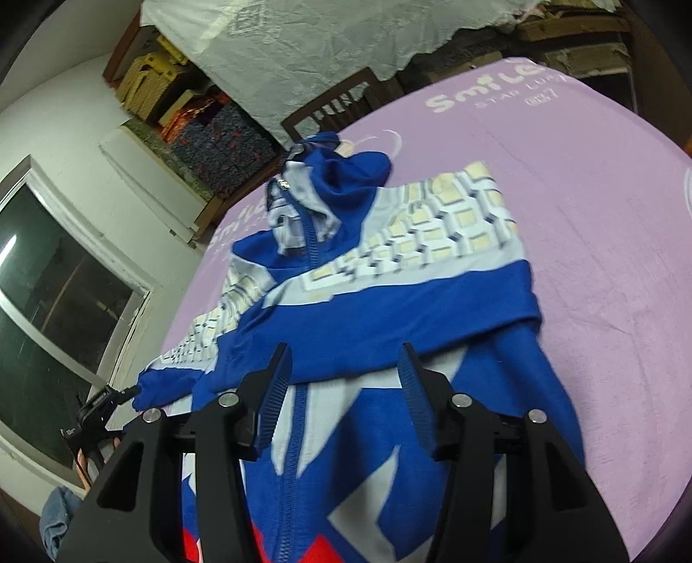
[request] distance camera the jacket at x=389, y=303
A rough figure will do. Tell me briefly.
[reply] 177 millimetres or so.
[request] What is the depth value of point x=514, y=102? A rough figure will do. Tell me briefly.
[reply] 239 millimetres from the camera.
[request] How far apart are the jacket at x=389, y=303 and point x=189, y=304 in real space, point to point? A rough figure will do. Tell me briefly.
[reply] Straight line: 453 millimetres.
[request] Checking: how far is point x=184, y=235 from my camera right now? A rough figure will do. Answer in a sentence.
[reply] I'd estimate 1216 millimetres.
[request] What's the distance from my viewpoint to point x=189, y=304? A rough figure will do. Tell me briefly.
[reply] Roughly 473 millimetres from the viewpoint.
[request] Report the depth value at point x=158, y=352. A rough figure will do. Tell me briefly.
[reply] Looks like 989 millimetres.
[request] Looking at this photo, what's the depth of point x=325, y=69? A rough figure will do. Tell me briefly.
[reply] Depth: 727 millimetres.
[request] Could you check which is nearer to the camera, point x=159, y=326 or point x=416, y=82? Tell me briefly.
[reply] Should be point x=416, y=82.
